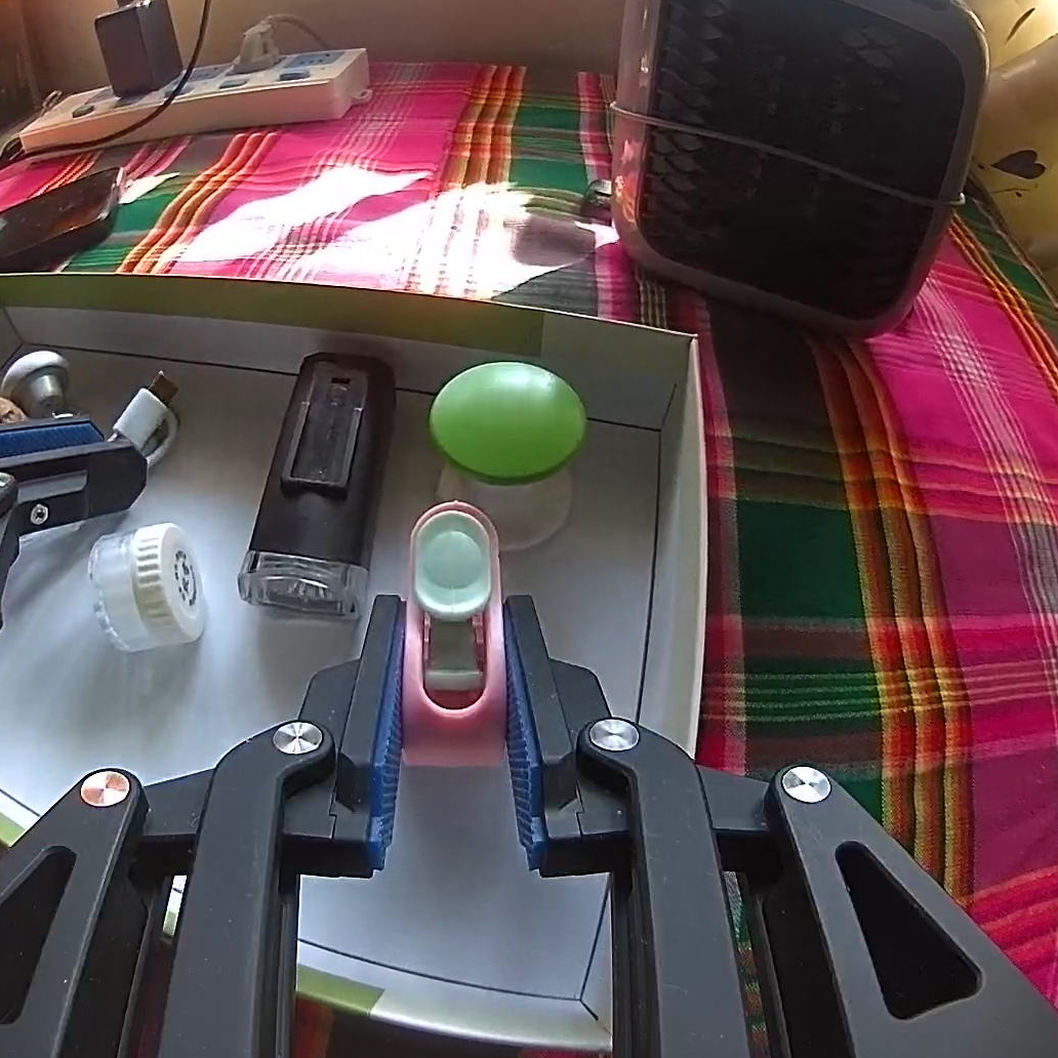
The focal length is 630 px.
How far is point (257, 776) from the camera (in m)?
0.07
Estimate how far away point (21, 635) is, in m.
0.14
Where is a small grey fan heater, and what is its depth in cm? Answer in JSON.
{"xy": [800, 90], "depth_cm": 13.5}
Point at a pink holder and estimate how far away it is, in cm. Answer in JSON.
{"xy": [452, 604], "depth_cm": 10.9}
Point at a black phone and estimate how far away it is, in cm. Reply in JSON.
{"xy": [66, 220], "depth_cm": 25.4}
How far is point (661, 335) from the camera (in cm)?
14.2
